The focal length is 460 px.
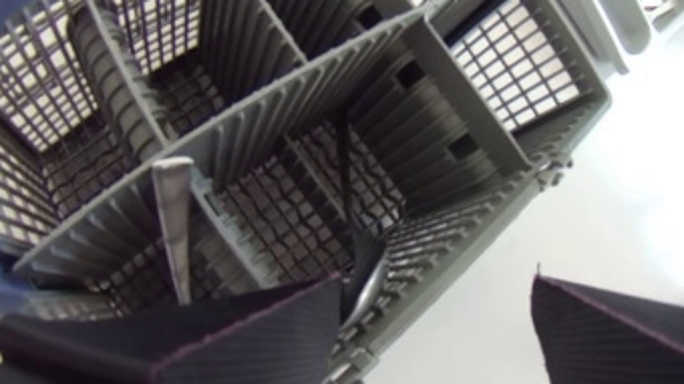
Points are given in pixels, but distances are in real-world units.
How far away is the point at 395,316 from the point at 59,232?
0.096 metres

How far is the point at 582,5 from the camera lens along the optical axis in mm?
323

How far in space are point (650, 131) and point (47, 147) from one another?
18.67 inches

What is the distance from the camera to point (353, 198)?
23.5 centimetres

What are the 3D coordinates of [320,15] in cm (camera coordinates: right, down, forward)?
(-1.1, -7.7, 19.0)

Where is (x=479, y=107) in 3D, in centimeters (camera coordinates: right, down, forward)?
(5.2, -3.2, 16.6)

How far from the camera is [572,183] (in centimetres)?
30.8

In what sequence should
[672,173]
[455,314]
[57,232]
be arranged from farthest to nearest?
[672,173] → [455,314] → [57,232]

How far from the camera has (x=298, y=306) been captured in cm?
8.9

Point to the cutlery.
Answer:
(174,242)

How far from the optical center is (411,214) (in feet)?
0.778

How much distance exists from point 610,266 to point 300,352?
0.993ft

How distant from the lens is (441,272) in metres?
0.133

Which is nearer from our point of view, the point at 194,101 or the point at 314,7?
the point at 314,7

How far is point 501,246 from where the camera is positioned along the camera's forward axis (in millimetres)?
277

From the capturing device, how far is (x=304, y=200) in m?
0.232

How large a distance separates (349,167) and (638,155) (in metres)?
0.281

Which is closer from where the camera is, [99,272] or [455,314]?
[99,272]
